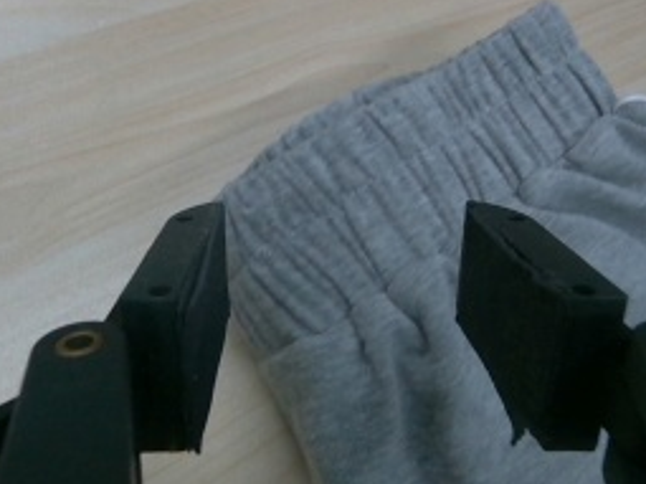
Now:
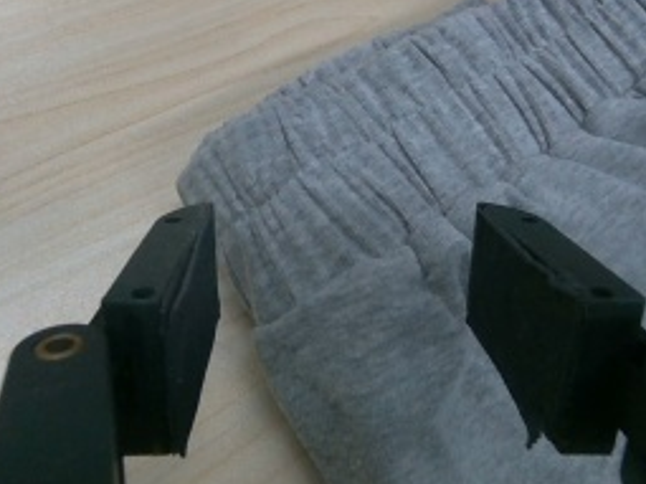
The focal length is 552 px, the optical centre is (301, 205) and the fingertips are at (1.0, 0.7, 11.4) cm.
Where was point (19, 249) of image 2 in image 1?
[78, 270]
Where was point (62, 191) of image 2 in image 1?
[115, 219]
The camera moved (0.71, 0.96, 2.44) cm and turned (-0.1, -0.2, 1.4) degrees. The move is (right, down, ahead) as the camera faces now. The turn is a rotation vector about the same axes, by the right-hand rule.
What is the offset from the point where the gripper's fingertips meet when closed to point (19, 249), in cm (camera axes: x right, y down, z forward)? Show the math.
Same point in image 1: (78, 270)
Lens distortion: small
Corrected for the turn = (78, 270) rotated by (0.1, 0.2, -1.4) degrees = (82, 274)
Parallax in x = 82 - 19 = 63 px
Pixels from centre = 82 - 301 = -219 px
Depth = (focal length * move right - pixels from centre * move ahead) / parallax = (552 * 0.71 - (-219) * 2.44) / 63 = (391.92 - (-534.36)) / 63 = 926.28 / 63 = 14.7 cm
Right of the camera = (x - centre x) * depth / focal length = (19 - 301) * 14.7 / 552 = -7.5 cm
Down from the camera = (y - centre y) * depth / focal length = (249 - 205) * 14.7 / 552 = 1.2 cm
Offset = (right, down, depth) - fingertips = (-7.5, 1.2, 14.7) - (1.0, 0.7, 11.4) = (-8.5, 0.5, 3.3) cm
Would closing now pinch that exact spot? no
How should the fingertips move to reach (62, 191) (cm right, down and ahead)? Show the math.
Same point in image 1: (115, 219)
Lens distortion: small
Corrected for the turn = (115, 219) rotated by (0.1, 0.2, -1.4) degrees = (118, 223)
Parallax in x = 118 - 62 = 56 px
Pixels from centre = 118 - 301 = -183 px
Depth = (focal length * move right - pixels from centre * move ahead) / parallax = (552 * 0.71 - (-183) * 2.44) / 56 = (391.92 - (-446.52)) / 56 = 838.44 / 56 = 15.0 cm
Right of the camera = (x - centre x) * depth / focal length = (62 - 301) * 15.0 / 552 = -6.5 cm
Down from the camera = (y - centre y) * depth / focal length = (191 - 205) * 15.0 / 552 = -0.4 cm
Offset = (right, down, depth) - fingertips = (-6.5, -0.4, 15.0) - (1.0, 0.7, 11.4) = (-7.5, -1.1, 3.6) cm
Would closing now pinch that exact spot? no
